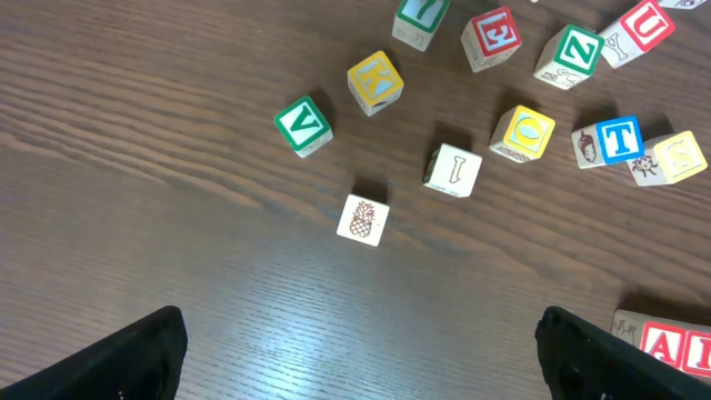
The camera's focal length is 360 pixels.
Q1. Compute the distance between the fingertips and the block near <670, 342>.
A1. ~10.9 inches

